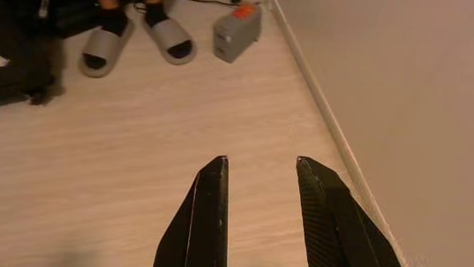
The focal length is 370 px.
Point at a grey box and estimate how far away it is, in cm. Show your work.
Pixel: (237, 30)
Edge pixels: (214, 50), (260, 9)
Size in the image = sqrt((260 - 214)**2 + (50 - 9)**2) = 62 px
Real size ~ 19.7 cm
Depth = focal length * real size / size in the image = 370 * 19.7 / 62 = 117.6 cm
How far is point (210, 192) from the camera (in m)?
0.086
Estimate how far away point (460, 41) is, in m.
0.509
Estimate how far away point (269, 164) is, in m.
0.943
